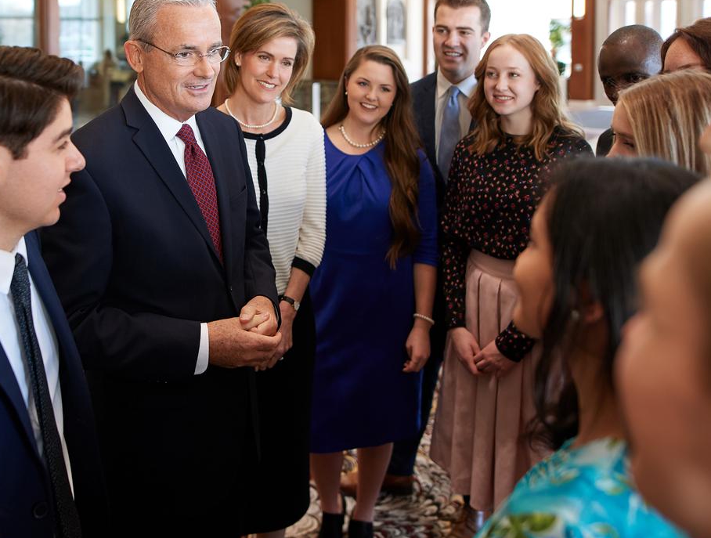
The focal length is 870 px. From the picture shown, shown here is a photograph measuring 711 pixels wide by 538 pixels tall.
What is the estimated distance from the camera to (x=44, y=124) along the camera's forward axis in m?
1.72

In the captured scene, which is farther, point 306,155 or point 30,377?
point 306,155

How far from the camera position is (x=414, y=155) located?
3308 millimetres

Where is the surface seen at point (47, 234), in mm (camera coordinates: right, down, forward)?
(-745, -83, 2106)

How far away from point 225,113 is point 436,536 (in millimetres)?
1966

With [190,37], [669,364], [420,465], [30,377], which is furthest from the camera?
[420,465]

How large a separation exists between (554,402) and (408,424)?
2011 mm

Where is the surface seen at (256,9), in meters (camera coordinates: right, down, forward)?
(-0.34, -0.89, 2.99)

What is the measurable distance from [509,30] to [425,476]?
31.7 feet

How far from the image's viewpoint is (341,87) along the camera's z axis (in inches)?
135

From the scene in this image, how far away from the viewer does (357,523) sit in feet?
11.1

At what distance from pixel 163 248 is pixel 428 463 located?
2.57 meters

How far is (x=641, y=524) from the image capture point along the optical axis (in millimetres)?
1031

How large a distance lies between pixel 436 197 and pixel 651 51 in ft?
3.34

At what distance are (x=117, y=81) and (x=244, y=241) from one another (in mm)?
5485

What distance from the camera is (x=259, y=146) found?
2893mm

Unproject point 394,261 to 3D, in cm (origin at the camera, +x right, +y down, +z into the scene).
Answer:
(15, -3, 327)

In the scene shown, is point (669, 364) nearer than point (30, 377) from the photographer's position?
Yes

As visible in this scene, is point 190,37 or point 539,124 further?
point 539,124

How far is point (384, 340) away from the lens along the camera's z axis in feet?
11.0

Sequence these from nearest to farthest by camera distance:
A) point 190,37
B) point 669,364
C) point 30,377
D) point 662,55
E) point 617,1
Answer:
point 669,364 < point 30,377 < point 190,37 < point 662,55 < point 617,1

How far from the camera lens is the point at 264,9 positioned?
301cm

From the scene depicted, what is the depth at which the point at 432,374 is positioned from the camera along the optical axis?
3.75 meters
